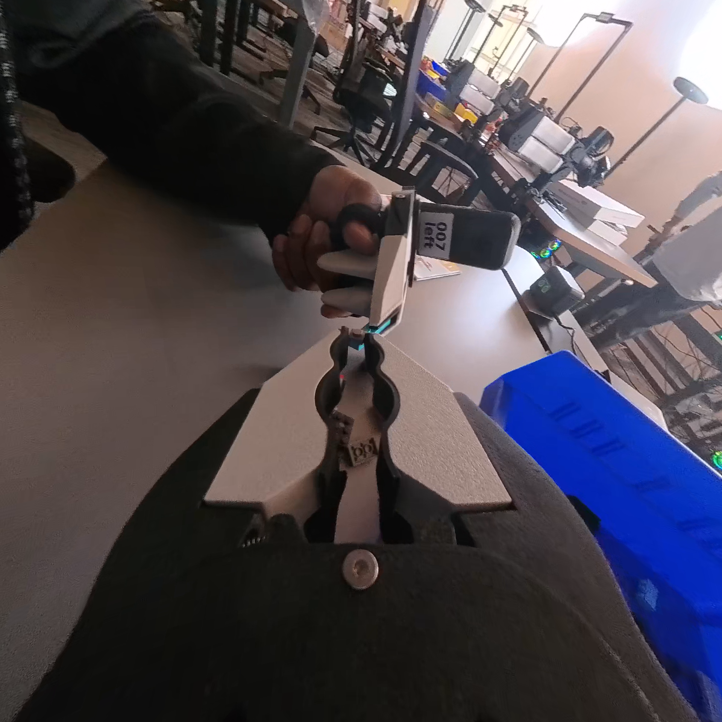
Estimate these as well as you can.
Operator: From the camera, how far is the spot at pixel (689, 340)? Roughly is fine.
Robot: Approximately 2.3m
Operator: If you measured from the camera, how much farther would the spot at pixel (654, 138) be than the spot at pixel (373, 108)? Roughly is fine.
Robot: Approximately 0.8m
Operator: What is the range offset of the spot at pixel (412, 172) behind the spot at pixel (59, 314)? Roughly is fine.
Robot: Approximately 2.9m
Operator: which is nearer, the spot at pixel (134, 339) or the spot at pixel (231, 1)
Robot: The spot at pixel (134, 339)
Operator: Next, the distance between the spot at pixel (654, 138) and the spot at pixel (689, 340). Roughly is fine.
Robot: Approximately 2.5m
